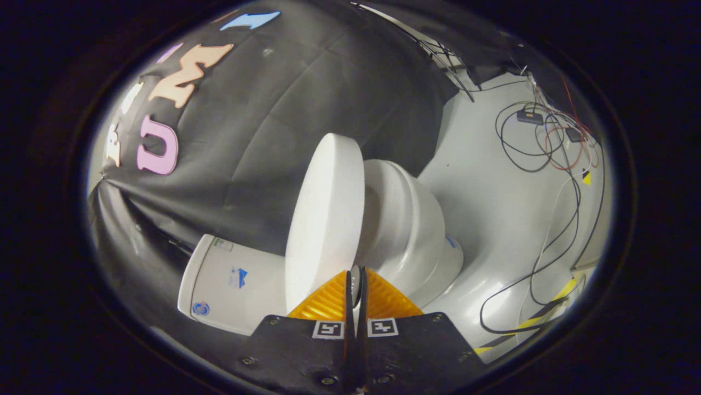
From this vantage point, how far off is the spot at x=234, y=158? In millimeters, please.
It's about 589 mm away.

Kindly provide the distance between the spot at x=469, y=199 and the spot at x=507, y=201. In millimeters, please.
About 158 mm, straight-line.

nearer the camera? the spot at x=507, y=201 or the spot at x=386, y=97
the spot at x=507, y=201

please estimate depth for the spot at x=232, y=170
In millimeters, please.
The depth is 613 mm.

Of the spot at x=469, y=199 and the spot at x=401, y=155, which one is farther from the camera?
Probably the spot at x=401, y=155.

